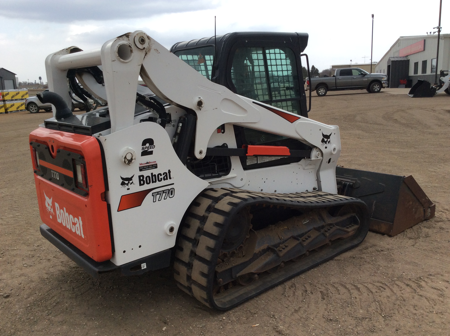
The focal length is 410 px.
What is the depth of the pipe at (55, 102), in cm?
353.6
